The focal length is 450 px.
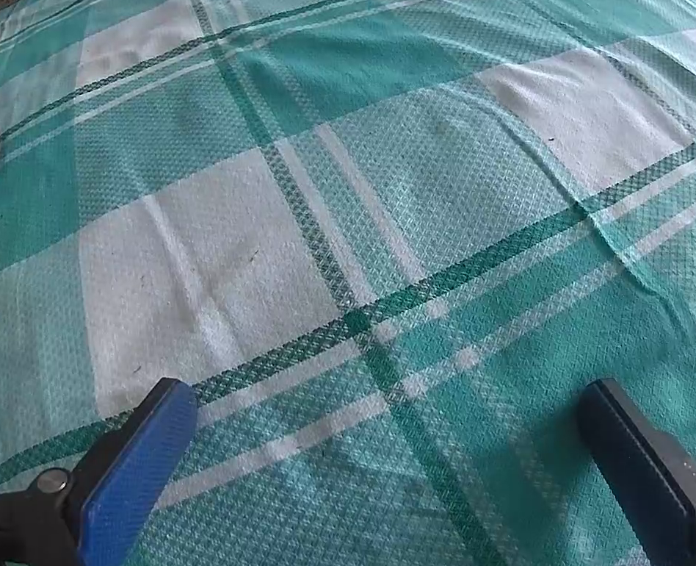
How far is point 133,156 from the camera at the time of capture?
16.5 centimetres

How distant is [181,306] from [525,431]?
0.102 meters

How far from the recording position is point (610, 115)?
0.520 feet

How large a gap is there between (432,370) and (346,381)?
0.022 metres

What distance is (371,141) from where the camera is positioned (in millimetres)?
157

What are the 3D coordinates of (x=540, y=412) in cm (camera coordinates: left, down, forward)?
(-4.9, 3.4, 10.6)

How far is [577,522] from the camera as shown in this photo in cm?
9.1

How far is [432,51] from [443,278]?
0.383 ft

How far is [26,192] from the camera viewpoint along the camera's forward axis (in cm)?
16.2

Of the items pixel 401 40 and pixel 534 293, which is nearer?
pixel 534 293

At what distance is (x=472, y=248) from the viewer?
132mm

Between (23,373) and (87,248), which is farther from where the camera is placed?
(87,248)

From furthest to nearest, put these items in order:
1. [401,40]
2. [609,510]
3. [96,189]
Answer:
[401,40], [96,189], [609,510]

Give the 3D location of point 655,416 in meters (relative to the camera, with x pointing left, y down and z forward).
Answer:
(-0.084, 0.039, 0.100)

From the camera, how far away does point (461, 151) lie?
0.496ft

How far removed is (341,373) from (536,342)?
0.053m

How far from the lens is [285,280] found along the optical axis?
5.16 inches

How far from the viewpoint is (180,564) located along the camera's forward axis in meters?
0.093

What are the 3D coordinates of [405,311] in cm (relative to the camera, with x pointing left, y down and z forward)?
(-1.6, 0.8, 12.4)

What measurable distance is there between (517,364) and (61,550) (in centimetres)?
11.1

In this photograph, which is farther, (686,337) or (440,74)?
(440,74)

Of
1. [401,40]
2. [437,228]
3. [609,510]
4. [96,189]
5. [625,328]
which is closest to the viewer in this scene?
[609,510]

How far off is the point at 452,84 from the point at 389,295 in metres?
0.102
